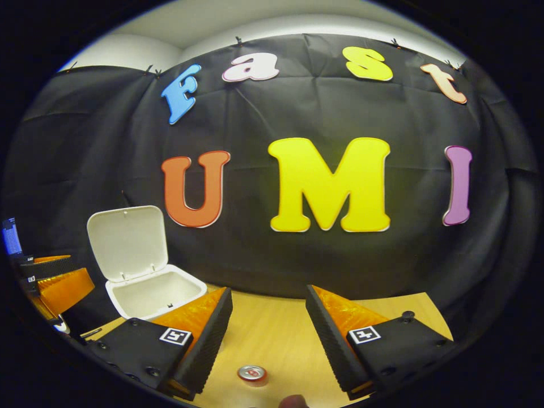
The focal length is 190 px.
**What is the true 3D distance from the spot at (328, 339) to the wooden desktop @ (275, 328)? Reply in plain English.**
That's roughly 0.538 m.

**Would the wooden desktop @ (275, 328) be more than 0.3 m from the camera in this shot? Reply YES or NO.**
YES

**Any idea how far the spot at (146, 102) is from the spot at (224, 226)? Reply in plain English.**
It's about 0.835 m.

**From the viewpoint of this shot, is the spot at (328, 339) under 0.2 m away? Reply YES or NO.**
YES

**How far does the camera sit from the spot at (267, 198)? Reply in plain English.**
0.543 m, roughly.

**Determine whether the spot at (340, 132) is located at a distance greater than 0.24 m from the camera. Reply YES or NO.**
YES

**If I drew a straight line from the spot at (191, 166) to the spot at (398, 280), how long would it be? Reply in plain English.**
Approximately 0.885 m.

